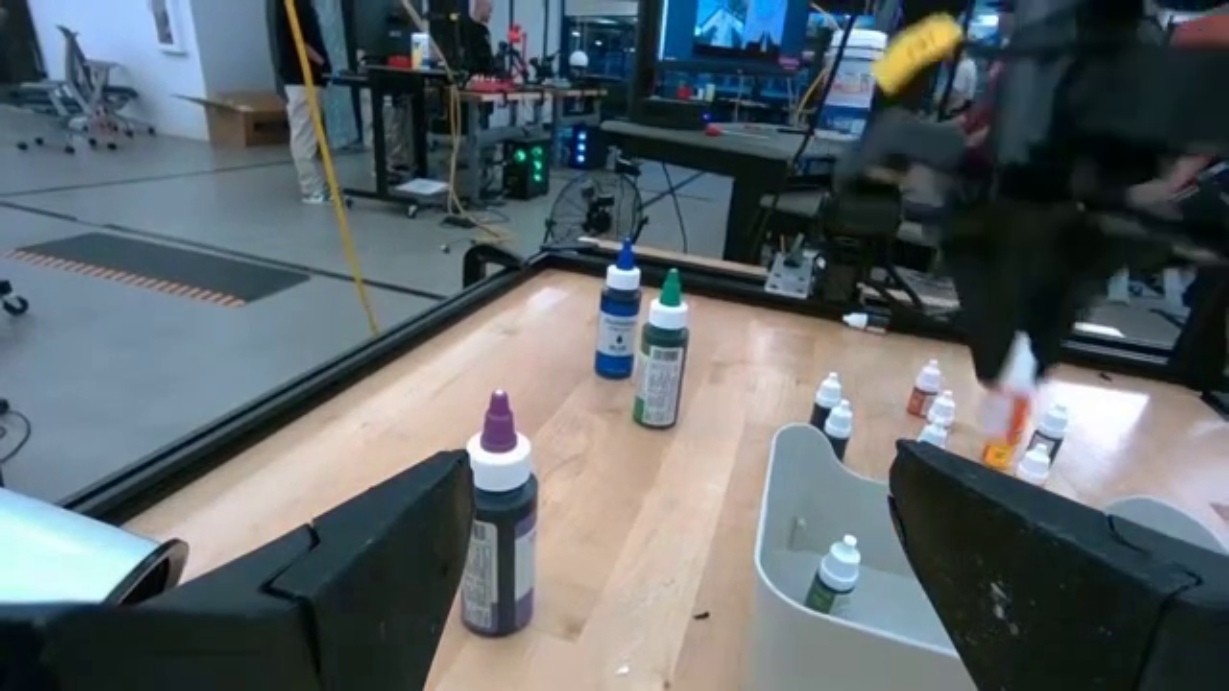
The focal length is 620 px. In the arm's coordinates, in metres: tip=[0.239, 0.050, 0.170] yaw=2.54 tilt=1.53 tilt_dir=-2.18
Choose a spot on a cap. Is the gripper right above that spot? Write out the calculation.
Cap: at (838, 567)
Where the gripper would land: below the picture
Offset right in the picture ≈ 0.099 m
Offset up in the picture ≈ 0.123 m
Picture right, in the arm's axes = (cos(yaw), sin(yaw)) = (cos(2.54), sin(2.54)) = (-0.824, 0.566)
Picture up, in the arm's axes = (-sin(yaw), cos(yaw)) = (-0.566, -0.824)
Move = offset right × picture right + offset up × picture up = 0.099 × (-0.824, 0.566) + 0.123 × (-0.566, -0.824) = (-0.151, -0.045) m
Target = tip + move = (0.239, 0.050) + (-0.151, -0.045) = (0.088, 0.005) m
Length of the move = √((-0.151)² + (-0.045)²) = 0.158 m
Lined up (within 0.02 m)? 0.158 ≥ 0.02, so no
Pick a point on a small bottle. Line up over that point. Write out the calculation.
Small bottle: at (496, 582)
Where the gripper would land: below the picture
Offset right in the picture ≈ -0.049 m
Offset up in the picture ≈ 0.112 m
Picture right, in the arm's axes = (cos(yaw), sin(yaw)) = (cos(2.54), sin(2.54)) = (-0.824, 0.566)
Picture up, in the arm's axes = (-sin(yaw), cos(yaw)) = (-0.566, -0.824)
Move = offset right × picture right + offset up × picture up = -0.049 × (-0.824, 0.566) + 0.112 × (-0.566, -0.824) = (-0.023, -0.120) m
Target = tip + move = (0.239, 0.050) + (-0.023, -0.120) = (0.216, -0.070) m
Length of the move = √((-0.023)² + (-0.120)²) = 0.122 m
Lined up before the move (within 0.02 m)? 0.122 ≥ 0.02, so no
